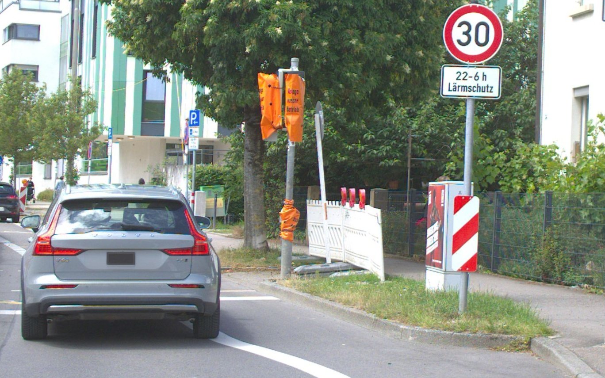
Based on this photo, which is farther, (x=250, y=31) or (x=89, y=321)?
(x=250, y=31)

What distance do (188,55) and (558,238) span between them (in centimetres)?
917

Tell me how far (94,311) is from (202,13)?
1153cm

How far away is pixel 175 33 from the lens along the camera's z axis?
25697 millimetres

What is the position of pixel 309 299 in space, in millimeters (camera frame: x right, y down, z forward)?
(86, 1358, 18775)

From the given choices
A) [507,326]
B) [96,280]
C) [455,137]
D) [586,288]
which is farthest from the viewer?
[455,137]

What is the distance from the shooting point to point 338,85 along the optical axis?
24.8 m

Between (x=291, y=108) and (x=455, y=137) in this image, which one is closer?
(x=291, y=108)

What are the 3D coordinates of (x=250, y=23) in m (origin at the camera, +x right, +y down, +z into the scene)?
(-0.82, -2.59, 23.94)

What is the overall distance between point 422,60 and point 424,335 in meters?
11.7

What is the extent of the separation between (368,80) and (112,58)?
51.8 metres

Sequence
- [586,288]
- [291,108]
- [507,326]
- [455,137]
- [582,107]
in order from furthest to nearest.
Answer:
[455,137]
[582,107]
[291,108]
[586,288]
[507,326]

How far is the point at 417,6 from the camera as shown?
25645 millimetres

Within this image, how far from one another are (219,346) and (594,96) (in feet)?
58.0

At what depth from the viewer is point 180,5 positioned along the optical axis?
24730mm

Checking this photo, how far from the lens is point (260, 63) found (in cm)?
2427

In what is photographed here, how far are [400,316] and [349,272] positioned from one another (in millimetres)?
7674

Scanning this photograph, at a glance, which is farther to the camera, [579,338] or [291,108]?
[291,108]

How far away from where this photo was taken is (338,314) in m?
17.2

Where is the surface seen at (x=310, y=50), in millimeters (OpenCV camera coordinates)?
(124, -2163, 23875)

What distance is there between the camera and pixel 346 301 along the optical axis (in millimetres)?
17721

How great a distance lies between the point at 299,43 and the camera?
23.9 meters

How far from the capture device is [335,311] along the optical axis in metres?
17.6
